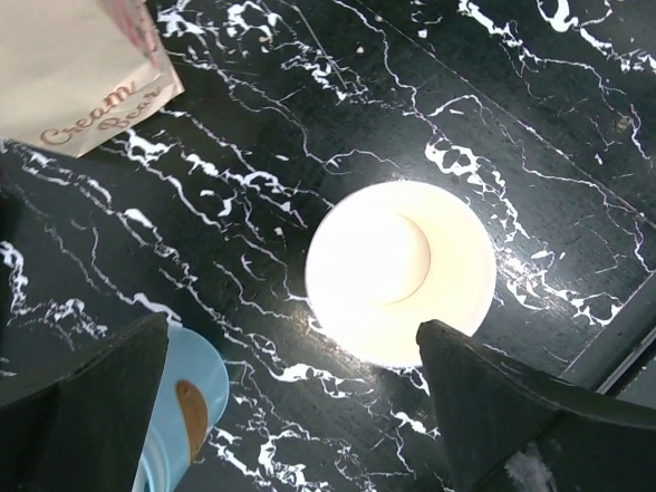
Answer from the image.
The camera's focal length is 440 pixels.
> What's the approach distance from the fingertips to the bag @ (55, 77)? A rough figure will do. Tell me briefly.
Roughly 169 mm.
> I need to line up with the bag @ (55, 77). How far sideways? A rough figure will do. Tell me briefly.
Should be 144 mm left.
